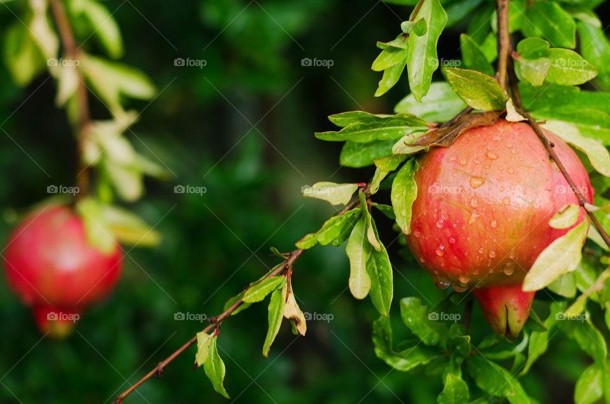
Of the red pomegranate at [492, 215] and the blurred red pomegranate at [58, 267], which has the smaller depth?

red pomegranate

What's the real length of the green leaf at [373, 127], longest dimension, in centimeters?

5.2

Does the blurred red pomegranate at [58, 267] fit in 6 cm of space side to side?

No

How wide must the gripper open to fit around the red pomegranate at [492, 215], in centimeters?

8.5

